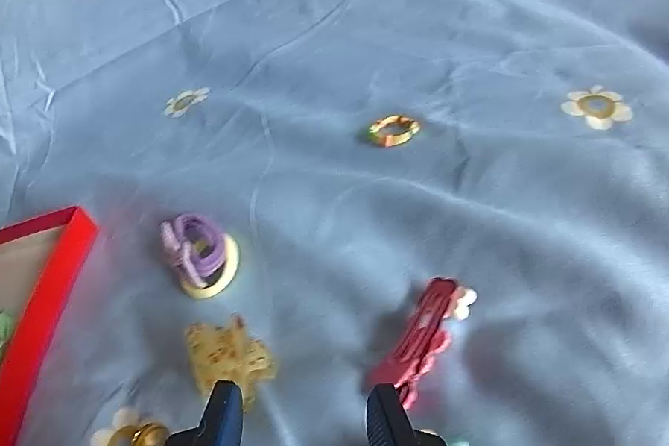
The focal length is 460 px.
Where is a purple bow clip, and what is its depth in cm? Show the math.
Pixel: (192, 240)
Edges: (173, 268), (210, 221)
Apparent size = √((210 − 173)² + (268 − 221)²) = 60 px
Real size ≈ 3.2 cm
Distance = focal length × real size ÷ apparent size = 460 × 3.2 ÷ 60 = 24.5 cm
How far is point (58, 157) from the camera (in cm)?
43.6
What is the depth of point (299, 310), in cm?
21.3
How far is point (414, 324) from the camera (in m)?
0.181
